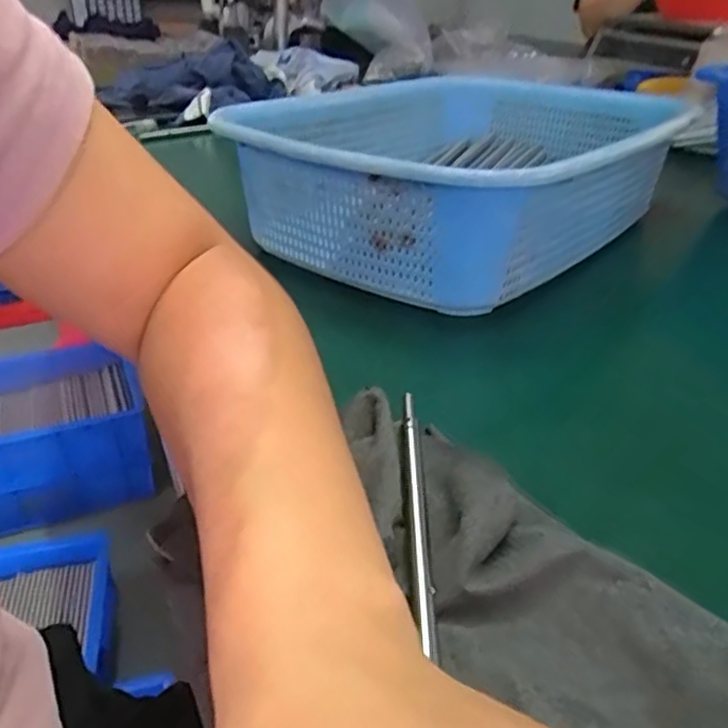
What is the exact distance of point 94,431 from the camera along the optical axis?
4.013 feet

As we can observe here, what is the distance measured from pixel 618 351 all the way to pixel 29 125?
2.248 feet

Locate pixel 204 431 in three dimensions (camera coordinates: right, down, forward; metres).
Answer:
(-0.050, 0.021, 0.215)

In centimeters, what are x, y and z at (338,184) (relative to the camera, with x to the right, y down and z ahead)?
(-1.4, -9.8, 37.6)

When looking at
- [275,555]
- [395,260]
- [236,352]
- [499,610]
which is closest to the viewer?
[275,555]

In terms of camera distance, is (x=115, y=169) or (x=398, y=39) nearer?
(x=115, y=169)

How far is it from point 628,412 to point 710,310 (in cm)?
17.9

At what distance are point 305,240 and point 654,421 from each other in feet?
1.732

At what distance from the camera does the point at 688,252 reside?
65.5 centimetres

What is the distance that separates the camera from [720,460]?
697 mm

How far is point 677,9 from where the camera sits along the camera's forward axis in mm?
837

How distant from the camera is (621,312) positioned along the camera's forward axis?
756 millimetres

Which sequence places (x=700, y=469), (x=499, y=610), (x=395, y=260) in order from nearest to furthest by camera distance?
(x=499, y=610) → (x=395, y=260) → (x=700, y=469)

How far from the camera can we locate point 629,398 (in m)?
0.789

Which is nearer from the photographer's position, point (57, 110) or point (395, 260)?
point (57, 110)

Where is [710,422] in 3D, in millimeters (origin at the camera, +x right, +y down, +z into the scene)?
(354, 60, 705)

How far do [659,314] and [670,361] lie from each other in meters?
0.050

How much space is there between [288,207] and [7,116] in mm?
213

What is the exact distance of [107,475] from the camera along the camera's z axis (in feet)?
4.015

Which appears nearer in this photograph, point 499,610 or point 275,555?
point 275,555

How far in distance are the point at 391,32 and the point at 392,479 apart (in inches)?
38.67

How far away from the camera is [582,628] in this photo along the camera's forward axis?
20.4cm

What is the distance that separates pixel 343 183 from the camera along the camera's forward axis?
1.224 feet
